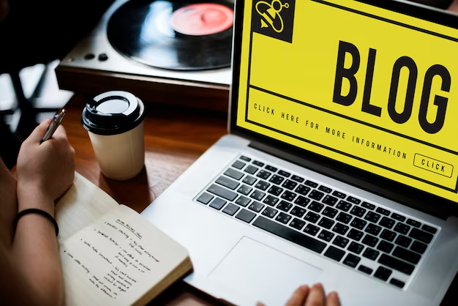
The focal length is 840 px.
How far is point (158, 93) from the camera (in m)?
1.162
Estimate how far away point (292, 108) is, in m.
1.028
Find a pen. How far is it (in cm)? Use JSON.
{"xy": [53, 125], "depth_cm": 103.5}
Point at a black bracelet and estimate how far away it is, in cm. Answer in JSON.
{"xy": [39, 213], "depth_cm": 96.6}
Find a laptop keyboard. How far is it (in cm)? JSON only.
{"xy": [320, 219], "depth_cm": 98.3}
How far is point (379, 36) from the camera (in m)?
0.938
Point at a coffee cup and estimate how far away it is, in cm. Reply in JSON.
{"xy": [116, 133], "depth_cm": 100.9}
